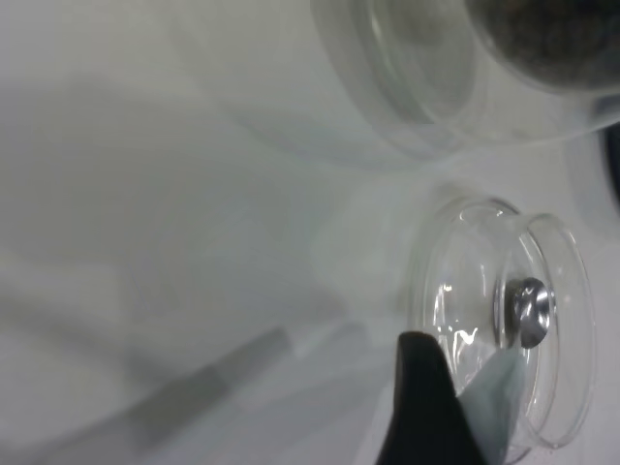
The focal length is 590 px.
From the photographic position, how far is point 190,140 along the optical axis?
13.3cm

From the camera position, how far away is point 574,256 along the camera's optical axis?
0.286 metres

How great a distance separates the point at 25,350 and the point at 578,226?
0.261m

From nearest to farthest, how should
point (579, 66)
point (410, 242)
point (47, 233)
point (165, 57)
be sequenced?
point (47, 233), point (165, 57), point (579, 66), point (410, 242)

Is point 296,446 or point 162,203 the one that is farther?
point 296,446

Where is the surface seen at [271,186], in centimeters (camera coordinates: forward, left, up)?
(14.9, 1.1, 1.3)

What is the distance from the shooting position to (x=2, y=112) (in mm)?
105

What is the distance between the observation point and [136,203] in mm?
122

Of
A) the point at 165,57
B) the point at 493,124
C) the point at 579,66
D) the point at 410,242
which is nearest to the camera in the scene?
the point at 165,57

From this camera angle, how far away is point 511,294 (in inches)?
9.07

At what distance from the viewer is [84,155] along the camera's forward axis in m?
0.115

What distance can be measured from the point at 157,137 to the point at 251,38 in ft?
0.132

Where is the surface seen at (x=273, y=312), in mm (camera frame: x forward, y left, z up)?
(145, 10, -18)

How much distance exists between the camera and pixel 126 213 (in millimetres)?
120

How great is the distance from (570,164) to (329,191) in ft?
0.579

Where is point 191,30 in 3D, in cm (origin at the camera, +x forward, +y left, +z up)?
(13.6, 2.9, 4.8)

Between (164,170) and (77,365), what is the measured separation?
43 millimetres

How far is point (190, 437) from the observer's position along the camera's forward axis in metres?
0.125

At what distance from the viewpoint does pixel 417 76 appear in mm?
193

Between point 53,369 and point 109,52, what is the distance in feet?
0.207

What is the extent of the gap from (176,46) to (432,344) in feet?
0.278

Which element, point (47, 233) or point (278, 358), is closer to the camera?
point (47, 233)

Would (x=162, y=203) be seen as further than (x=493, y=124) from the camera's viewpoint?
No
